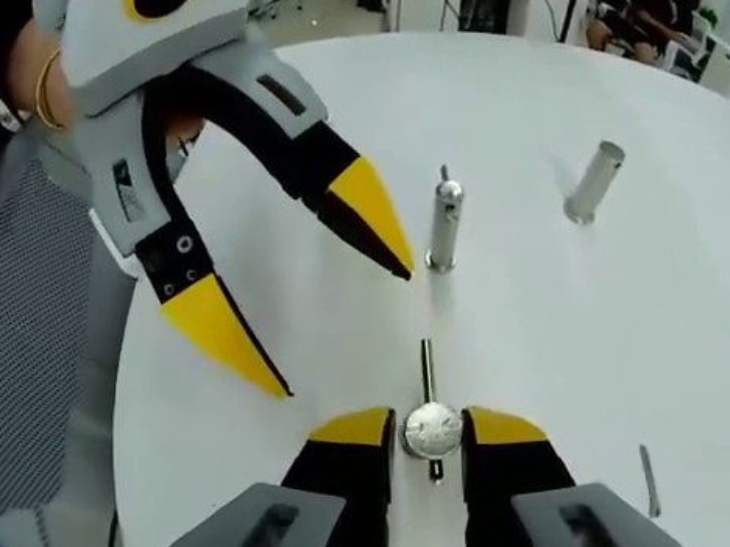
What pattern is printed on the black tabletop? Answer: The tabletop is actually white, and it's plain with no printed pattern.
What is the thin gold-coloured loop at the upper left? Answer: A bracelet on a person's wrist
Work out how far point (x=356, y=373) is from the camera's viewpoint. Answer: approximately 17.2 cm
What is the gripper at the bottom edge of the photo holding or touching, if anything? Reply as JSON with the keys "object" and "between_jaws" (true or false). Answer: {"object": "metal pin with a thin rod through it", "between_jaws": true}
